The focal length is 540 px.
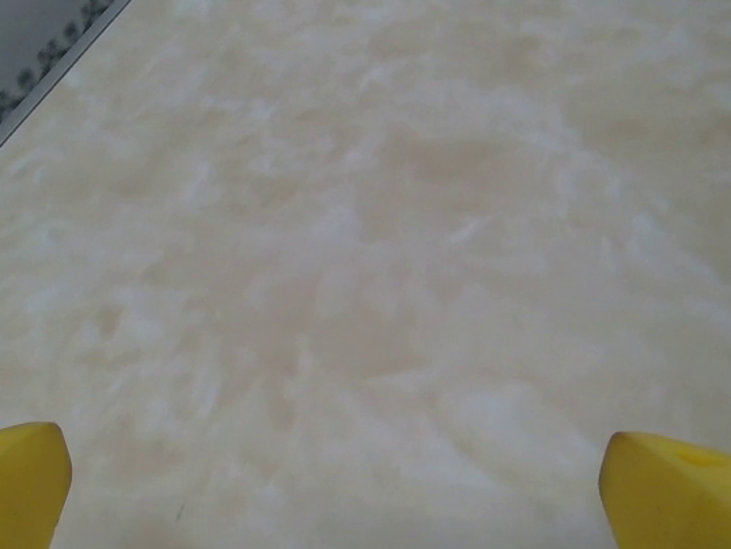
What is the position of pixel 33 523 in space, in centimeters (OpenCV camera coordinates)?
(-5.3, 4.0, 8.3)

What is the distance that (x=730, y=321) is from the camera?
0.582 ft

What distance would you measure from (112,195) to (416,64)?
16.0 cm

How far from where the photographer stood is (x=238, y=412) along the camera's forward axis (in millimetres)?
168

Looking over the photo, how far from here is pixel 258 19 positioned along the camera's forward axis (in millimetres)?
305

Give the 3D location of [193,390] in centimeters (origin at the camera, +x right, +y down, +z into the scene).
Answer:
(-5.7, 3.8, 17.3)

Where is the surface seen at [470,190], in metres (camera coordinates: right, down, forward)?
(0.042, -0.033, 0.216)

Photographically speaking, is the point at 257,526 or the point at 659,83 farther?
the point at 659,83

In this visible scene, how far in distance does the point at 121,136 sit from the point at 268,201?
92mm

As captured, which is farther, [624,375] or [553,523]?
[624,375]

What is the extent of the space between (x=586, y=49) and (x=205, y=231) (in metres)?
0.203

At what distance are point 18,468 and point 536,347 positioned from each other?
0.145m

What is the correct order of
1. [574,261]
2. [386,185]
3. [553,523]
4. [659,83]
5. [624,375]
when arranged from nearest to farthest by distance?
[553,523] < [624,375] < [574,261] < [386,185] < [659,83]

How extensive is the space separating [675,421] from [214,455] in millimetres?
136

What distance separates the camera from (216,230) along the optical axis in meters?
0.212

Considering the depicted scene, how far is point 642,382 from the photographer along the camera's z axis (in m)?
0.167

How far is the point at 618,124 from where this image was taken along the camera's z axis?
0.764 ft

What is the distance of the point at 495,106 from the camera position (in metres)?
0.245

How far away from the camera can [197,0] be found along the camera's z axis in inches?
12.72

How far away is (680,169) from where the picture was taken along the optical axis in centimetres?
21.6

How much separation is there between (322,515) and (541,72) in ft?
0.713

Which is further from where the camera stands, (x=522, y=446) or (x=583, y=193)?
(x=583, y=193)

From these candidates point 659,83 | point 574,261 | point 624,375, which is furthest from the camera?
point 659,83
